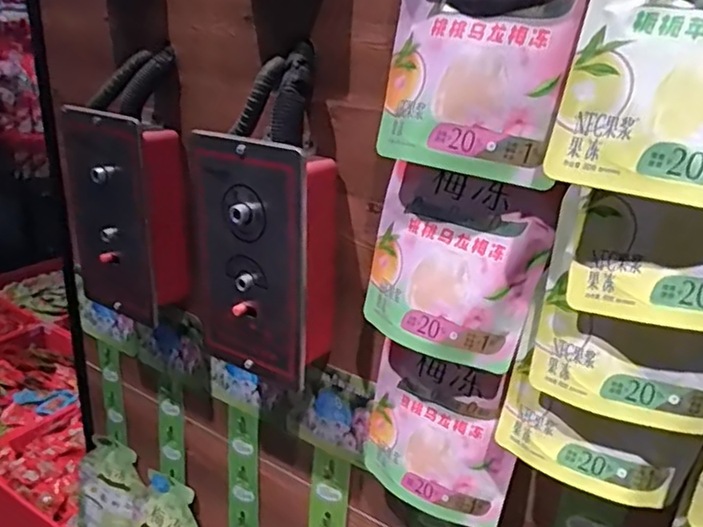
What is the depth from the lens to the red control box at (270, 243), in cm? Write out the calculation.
Opposite edges: (265, 139), (265, 377)
Real size parallel to the image plane ≈ 21.4 cm
Size in pixels = 377 − 139 = 238 px
Focal length ≈ 620 px
Depth = focal length × real size / size in pixels = 620 × 21.4 / 238 = 55.7 cm
